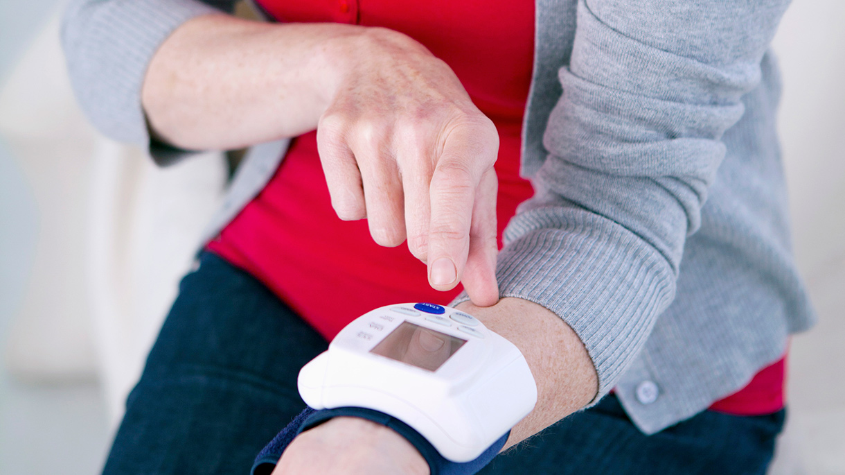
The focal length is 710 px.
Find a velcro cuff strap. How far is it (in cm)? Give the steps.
Location: (383, 420)
Opposite edges: (276, 435), (496, 451)
Size in the image = sqrt((496 - 276)^2 + (451 - 435)^2) = 221 px
Real size ≈ 7.7 cm
Depth = focal length * real size / size in the image = 710 * 7.7 / 221 = 24.7 cm
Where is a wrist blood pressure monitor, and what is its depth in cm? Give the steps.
Location: (425, 376)
Opposite edges: (308, 363), (535, 398)
Size in the image = sqrt((535 - 308)^2 + (398 - 363)^2) = 230 px
Real size ≈ 7.9 cm
Depth = focal length * real size / size in the image = 710 * 7.9 / 230 = 24.4 cm
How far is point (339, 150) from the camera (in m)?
0.288
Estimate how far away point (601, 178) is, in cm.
33.2
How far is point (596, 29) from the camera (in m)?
0.318
